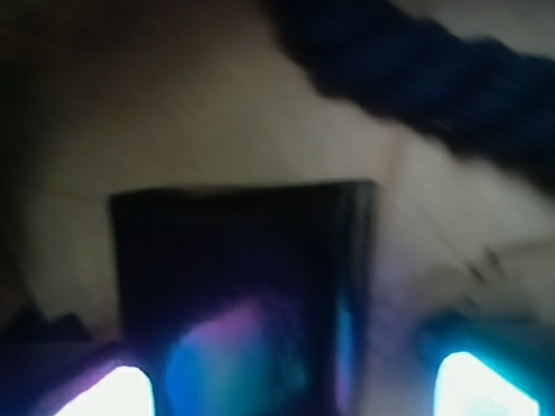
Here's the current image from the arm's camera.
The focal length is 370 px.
How far from the camera would you say the point at column 168, row 261 is? It's roughly 7.7 cm from the lens.
Find out if the point at column 413, row 310 is farther than 4 cm from the camera
True or false? True
Can you estimate how far the point at column 1, row 303 is from the point at column 168, row 261? About 5.4 cm.
nearer the camera? the point at column 76, row 247 or the point at column 410, row 63 The point at column 410, row 63, it seems.
